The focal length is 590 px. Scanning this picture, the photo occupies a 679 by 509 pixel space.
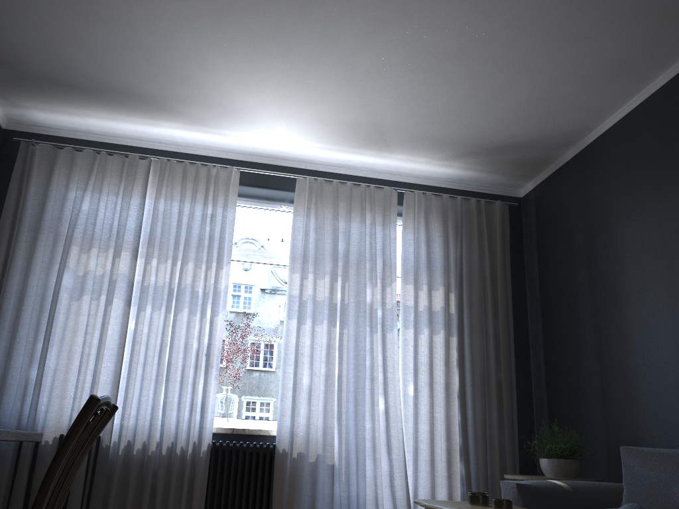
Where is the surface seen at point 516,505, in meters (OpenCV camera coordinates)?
(0.94, 1.28, 3.12)

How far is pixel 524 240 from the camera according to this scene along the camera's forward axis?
5.15 m

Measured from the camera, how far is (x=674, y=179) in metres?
3.47

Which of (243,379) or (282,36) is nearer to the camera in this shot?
(282,36)

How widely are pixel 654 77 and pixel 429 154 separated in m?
1.65

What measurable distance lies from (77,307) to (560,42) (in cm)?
352

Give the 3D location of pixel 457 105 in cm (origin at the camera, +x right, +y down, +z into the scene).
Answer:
(81, -109, 403)

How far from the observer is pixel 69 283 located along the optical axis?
4110mm

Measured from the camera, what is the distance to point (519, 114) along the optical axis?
13.5 feet

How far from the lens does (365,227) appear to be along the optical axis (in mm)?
4620

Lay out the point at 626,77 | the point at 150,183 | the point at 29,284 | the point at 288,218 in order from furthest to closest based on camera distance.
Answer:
the point at 288,218 > the point at 150,183 > the point at 29,284 > the point at 626,77

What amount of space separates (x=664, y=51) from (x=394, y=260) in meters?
2.26

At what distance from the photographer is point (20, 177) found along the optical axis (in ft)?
13.8

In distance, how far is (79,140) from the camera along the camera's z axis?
457cm

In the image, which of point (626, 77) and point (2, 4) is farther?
point (626, 77)

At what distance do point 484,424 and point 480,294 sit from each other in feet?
3.27

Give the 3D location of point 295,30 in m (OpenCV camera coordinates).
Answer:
(-0.25, -1.34, 3.38)

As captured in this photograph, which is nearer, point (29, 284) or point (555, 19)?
point (555, 19)

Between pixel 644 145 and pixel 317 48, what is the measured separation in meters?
2.15

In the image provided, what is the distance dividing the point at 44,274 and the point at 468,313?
3.13 metres

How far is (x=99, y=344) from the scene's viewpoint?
398 cm

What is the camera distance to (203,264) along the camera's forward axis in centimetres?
431

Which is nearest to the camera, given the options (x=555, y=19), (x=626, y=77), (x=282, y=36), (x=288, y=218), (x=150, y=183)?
(x=555, y=19)
